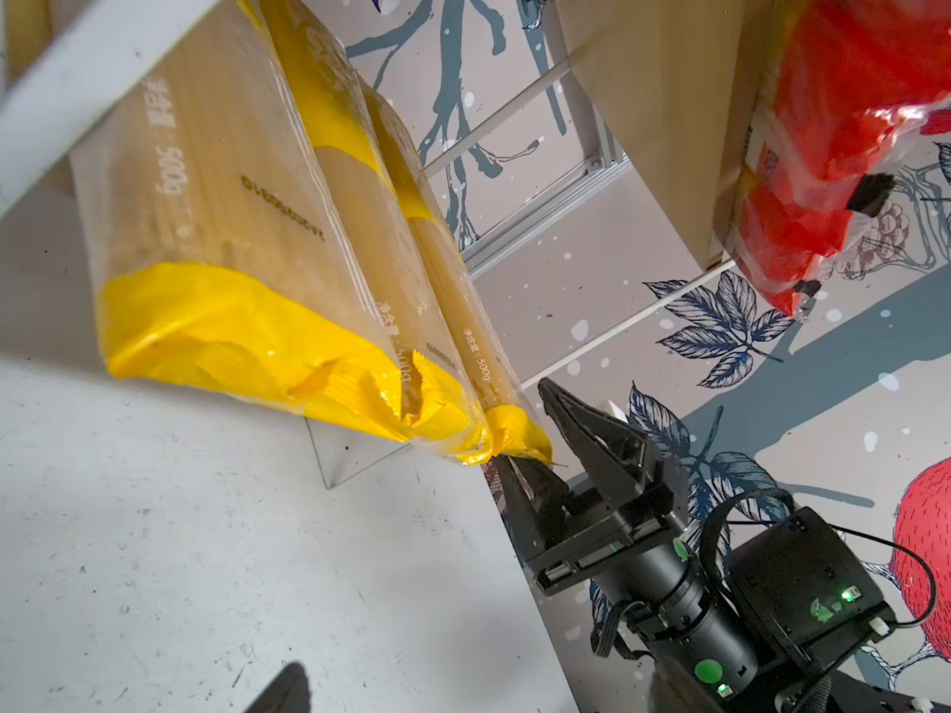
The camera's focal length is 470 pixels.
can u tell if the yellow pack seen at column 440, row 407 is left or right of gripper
I'd say left.
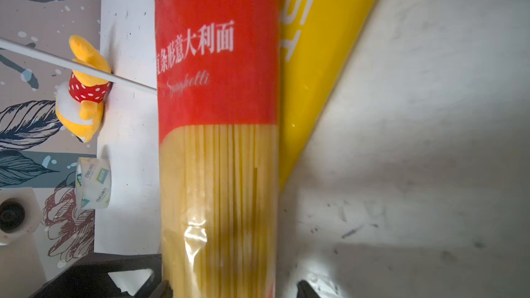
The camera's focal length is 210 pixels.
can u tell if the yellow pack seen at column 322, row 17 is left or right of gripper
I'd say right.
